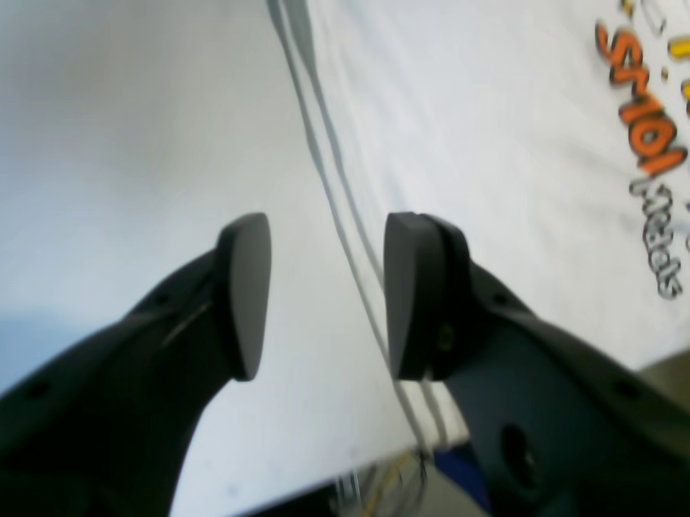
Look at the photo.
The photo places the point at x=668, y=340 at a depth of 300 mm.
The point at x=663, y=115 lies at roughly 323 mm from the camera.
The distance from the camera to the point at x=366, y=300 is 207 mm.
